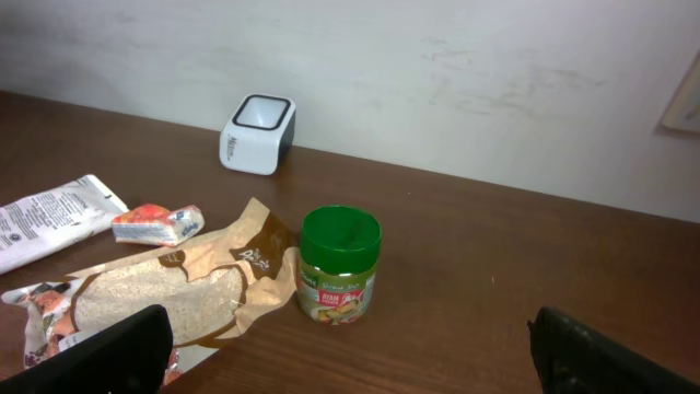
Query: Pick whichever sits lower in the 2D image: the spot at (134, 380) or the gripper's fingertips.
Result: The spot at (134, 380).
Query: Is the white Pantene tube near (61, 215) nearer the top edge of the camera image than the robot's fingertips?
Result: Yes.
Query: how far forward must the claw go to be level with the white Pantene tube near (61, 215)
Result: About 23.5 centimetres.
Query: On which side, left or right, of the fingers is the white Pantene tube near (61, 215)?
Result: Left.
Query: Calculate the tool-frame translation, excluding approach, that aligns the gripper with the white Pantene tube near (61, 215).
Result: Left: 28.4 centimetres and down: 9.1 centimetres.
